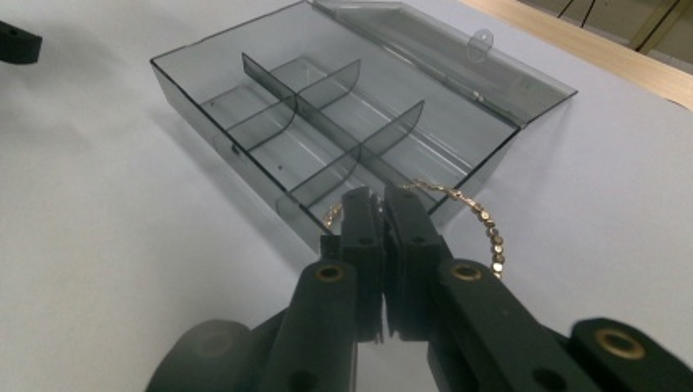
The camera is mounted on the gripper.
How far apart are the spot at pixel (664, 25) and the spot at pixel (270, 64) in real space, point to point in inches? Answer in JSON.
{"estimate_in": 53.4}
Determine the distance from the spot at pixel (272, 273) to the spot at pixel (482, 151). Report lengths in inches. Answer in JSON.
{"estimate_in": 6.2}
What's the camera's distance to the spot at pixel (664, 25) in inches? Answer in JSON.
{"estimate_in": 42.1}
For the spot at pixel (234, 258) and the spot at pixel (270, 64), which is farther from the camera? Answer in JSON.
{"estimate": "spot at pixel (270, 64)"}
